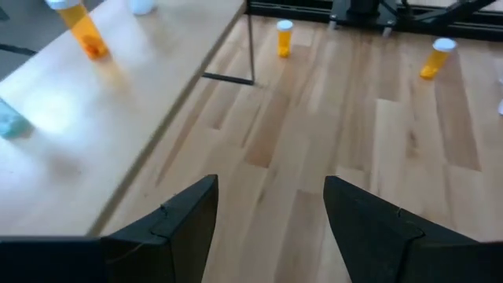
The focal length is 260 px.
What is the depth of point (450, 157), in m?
0.337
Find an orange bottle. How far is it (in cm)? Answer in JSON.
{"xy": [72, 11], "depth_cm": 23.5}
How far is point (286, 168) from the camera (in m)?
0.346
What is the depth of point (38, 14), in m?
2.377
